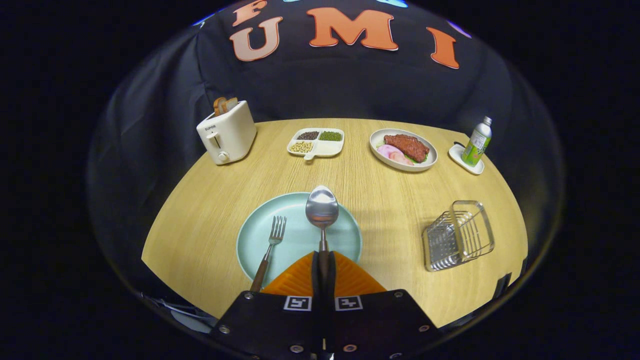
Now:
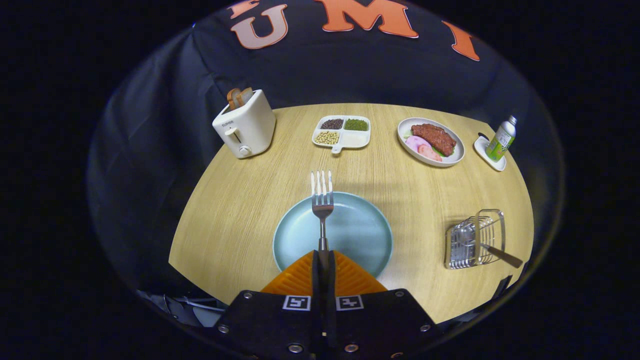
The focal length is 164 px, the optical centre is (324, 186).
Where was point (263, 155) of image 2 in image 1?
[240, 162]
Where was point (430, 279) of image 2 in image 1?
[411, 284]
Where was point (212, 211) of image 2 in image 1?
[185, 212]
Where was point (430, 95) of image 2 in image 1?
[407, 109]
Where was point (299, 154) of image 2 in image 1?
[273, 162]
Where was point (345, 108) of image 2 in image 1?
[322, 122]
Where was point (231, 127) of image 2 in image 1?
[212, 132]
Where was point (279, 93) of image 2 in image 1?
[263, 108]
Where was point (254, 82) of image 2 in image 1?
[241, 95]
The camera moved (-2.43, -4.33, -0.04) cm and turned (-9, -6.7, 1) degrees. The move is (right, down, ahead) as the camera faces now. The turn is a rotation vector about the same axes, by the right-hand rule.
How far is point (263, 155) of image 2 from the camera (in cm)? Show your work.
In image 1: (240, 162)
Lens distortion: too large to triangulate
Depth by eye ≈ 44.8 cm
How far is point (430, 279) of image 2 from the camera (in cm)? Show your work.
In image 1: (411, 284)
Lens distortion: too large to triangulate
Depth by eye ≈ 19.2 cm
